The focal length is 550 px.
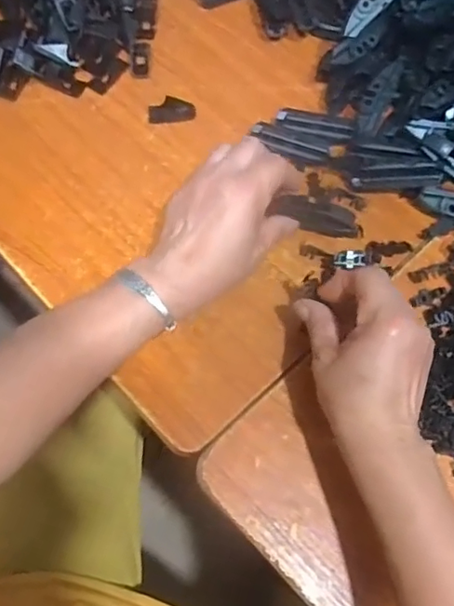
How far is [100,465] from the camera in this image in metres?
0.49

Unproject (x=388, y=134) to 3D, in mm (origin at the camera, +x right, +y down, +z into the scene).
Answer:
(140, -146, 495)

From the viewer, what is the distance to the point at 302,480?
0.39 metres

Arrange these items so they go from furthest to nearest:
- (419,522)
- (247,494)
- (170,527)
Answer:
(170,527) → (247,494) → (419,522)

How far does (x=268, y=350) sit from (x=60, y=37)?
0.34 metres

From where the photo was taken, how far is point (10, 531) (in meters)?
0.44

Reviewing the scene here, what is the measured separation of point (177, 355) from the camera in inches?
16.81

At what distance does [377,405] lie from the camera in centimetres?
33.6

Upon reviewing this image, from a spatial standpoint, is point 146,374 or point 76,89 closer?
point 146,374

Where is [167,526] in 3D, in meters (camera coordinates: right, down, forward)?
(-0.101, 0.382, 0.924)

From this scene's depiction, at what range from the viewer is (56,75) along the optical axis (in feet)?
1.67

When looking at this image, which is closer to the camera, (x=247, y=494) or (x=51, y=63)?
(x=247, y=494)

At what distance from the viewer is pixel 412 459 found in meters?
0.33

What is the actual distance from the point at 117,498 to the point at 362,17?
0.48 meters

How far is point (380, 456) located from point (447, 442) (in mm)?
100

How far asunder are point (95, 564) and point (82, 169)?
1.130 feet

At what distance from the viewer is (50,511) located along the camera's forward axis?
0.46m

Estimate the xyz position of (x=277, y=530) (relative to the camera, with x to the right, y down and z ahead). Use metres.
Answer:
(0.035, 0.157, 0.375)

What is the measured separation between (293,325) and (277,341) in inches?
0.71

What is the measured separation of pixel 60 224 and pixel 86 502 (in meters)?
0.24

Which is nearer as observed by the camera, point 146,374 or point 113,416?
point 146,374

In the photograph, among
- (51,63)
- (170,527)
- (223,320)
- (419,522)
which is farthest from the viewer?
(170,527)

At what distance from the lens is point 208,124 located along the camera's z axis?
0.52m
